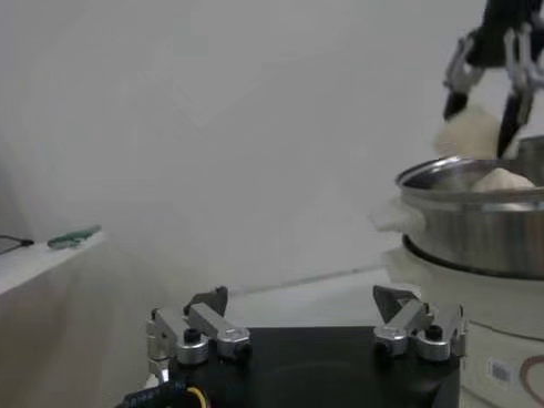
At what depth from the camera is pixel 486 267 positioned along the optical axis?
0.299 meters

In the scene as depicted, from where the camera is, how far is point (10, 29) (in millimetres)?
711

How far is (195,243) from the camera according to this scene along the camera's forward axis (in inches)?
29.79

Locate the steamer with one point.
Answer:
(529, 217)

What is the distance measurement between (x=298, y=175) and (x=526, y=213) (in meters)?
0.478

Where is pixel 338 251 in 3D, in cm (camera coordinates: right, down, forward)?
(13.6, 9.6, 73.8)

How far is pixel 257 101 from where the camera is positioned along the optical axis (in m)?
0.697

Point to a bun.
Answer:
[466,133]

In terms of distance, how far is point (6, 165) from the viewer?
0.758m

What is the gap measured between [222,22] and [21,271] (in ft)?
1.715

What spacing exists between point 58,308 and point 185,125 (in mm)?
495

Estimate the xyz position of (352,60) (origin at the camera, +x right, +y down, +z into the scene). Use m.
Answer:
(0.150, -0.265, 0.670)

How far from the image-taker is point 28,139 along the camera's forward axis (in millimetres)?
745

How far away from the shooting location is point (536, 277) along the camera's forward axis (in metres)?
0.270

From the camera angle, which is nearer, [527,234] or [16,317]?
[527,234]

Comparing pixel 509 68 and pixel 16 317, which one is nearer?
pixel 509 68

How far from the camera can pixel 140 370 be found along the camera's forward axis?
0.819 m

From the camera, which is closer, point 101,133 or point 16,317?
point 101,133

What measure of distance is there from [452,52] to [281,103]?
0.324 metres
